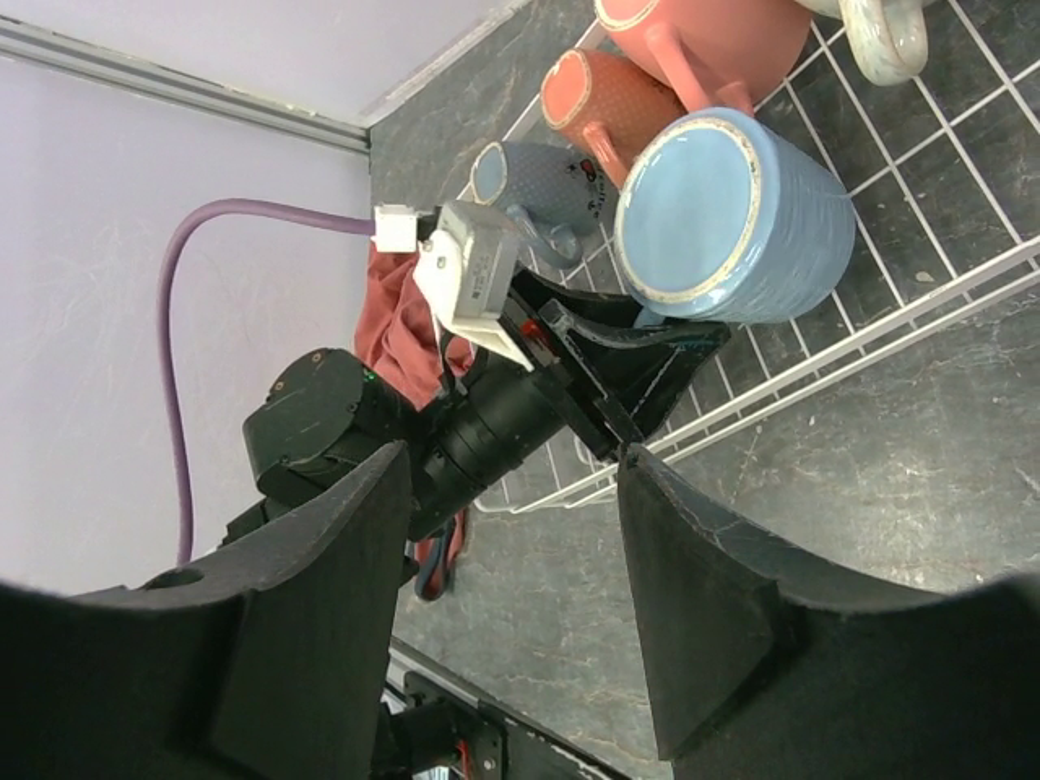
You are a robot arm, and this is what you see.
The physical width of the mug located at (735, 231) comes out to five inches.
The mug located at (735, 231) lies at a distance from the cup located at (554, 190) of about seven inches.
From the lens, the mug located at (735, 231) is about eleven inches away.
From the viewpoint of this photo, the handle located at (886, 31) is eleven inches away.
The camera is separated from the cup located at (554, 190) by seventeen inches.
